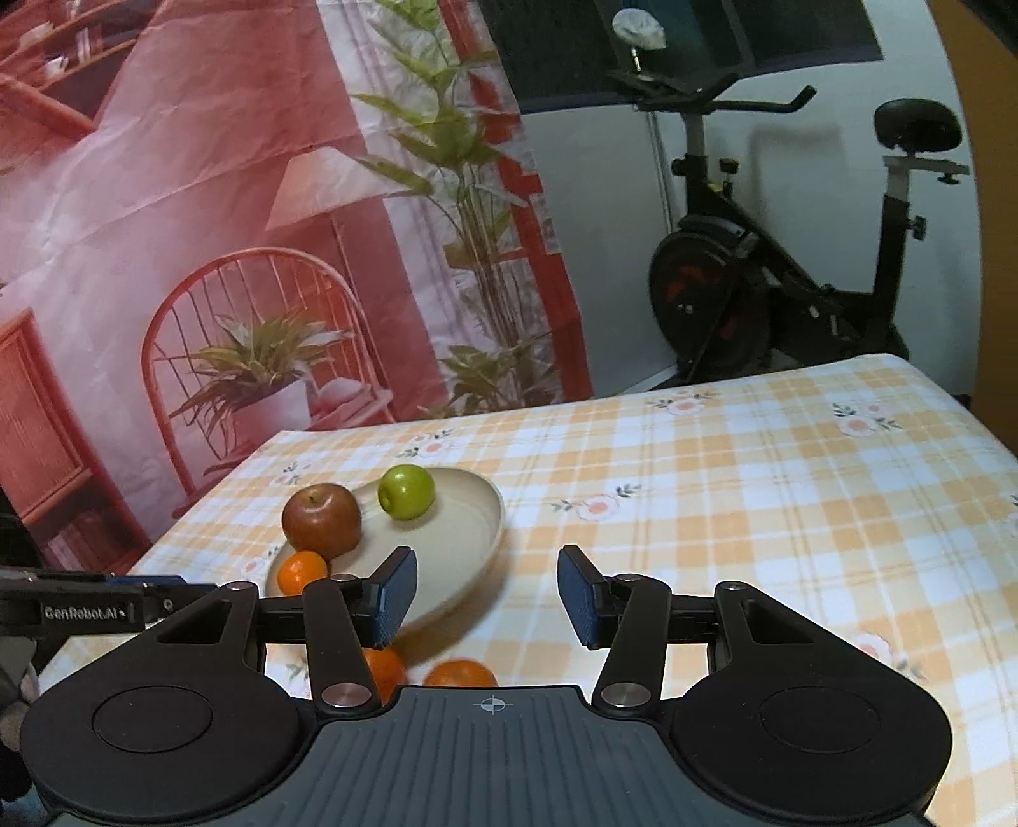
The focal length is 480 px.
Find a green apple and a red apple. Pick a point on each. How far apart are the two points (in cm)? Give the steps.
Green apple: at (407, 491), depth: about 37.5 cm
Red apple: at (322, 519), depth: about 34.9 cm
Difference in the image plane: about 6.7 cm
Depth difference = 37.5 - 34.9 = 2.6 cm
Straight-line distance = sqrt(difference in the image plane^2 + depth difference^2) = sqrt(6.7^2 + 2.6^2) = 7.2 cm
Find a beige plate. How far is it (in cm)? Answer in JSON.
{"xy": [470, 509], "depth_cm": 37.4}
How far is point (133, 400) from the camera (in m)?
0.612
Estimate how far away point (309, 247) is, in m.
0.726
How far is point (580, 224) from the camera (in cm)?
137.4
